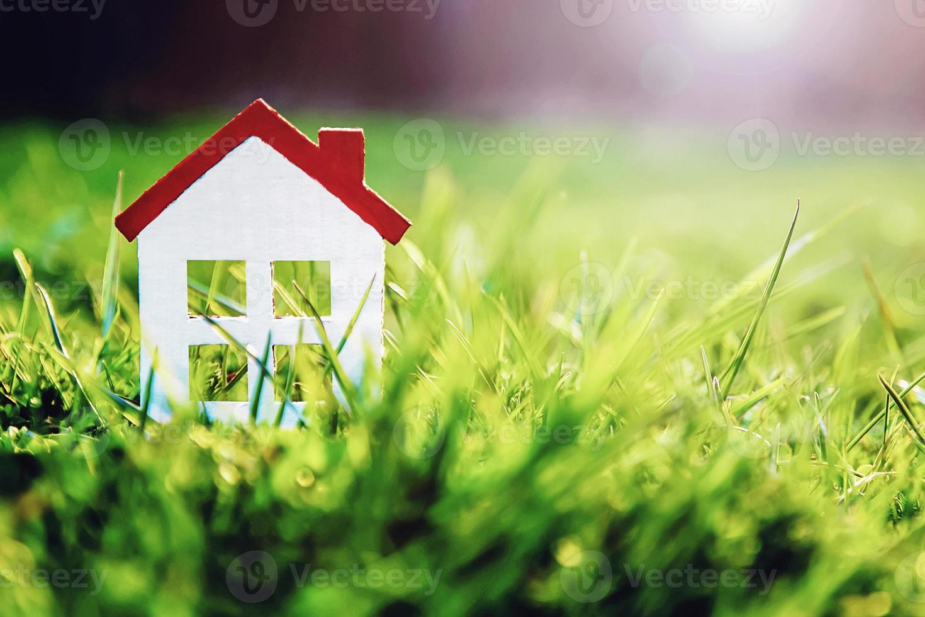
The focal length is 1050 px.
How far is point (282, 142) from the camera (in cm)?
31.8
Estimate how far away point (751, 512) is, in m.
0.271
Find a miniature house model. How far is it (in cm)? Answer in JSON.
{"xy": [260, 230], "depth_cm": 32.4}
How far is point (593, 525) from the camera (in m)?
0.262
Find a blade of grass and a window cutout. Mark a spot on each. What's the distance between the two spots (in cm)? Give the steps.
Blade of grass: pixel (759, 313), depth: about 31.0 cm
Window cutout: pixel (301, 288), depth: about 40.6 cm
Offset in the image plane: about 15.0 cm
Depth offset = 40.6 - 31.0 = 9.6 cm
Straight-line distance = sqrt(offset in the image plane^2 + depth offset^2) = sqrt(15.0^2 + 9.6^2) = 17.8 cm
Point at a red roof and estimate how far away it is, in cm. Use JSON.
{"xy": [293, 146], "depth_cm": 31.8}
